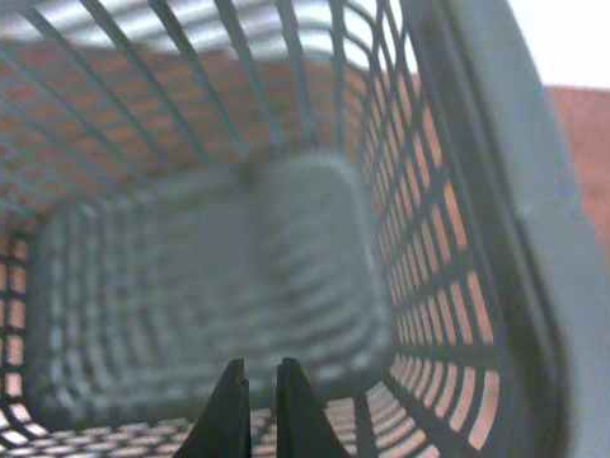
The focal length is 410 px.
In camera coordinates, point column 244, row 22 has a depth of 0.27 m.
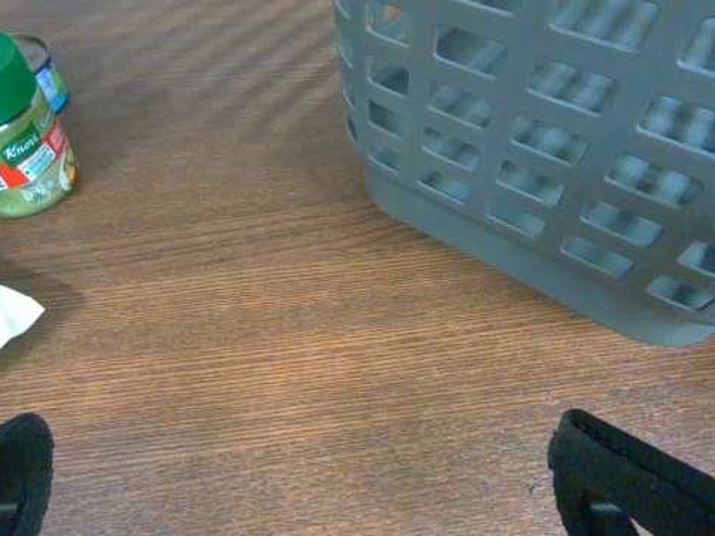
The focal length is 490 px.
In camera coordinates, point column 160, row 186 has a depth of 0.29 m.
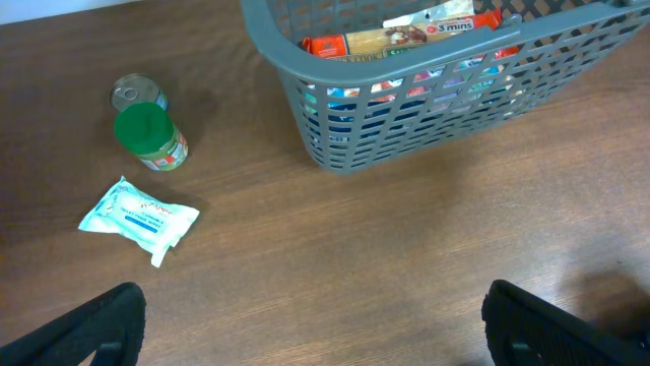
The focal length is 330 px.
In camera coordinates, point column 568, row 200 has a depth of 0.47 m.
